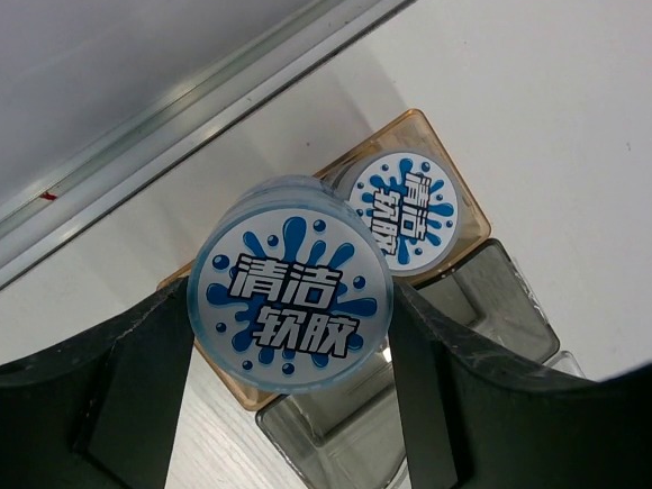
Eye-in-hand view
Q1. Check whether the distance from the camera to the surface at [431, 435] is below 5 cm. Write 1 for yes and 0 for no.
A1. 0

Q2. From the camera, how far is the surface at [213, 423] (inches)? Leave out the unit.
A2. 11.1

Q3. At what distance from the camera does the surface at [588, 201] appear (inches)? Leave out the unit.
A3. 12.8

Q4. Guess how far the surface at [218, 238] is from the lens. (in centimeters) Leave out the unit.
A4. 12.9

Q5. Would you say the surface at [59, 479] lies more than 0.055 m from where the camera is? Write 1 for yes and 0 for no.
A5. 1

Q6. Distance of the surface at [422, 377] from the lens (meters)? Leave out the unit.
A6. 0.102

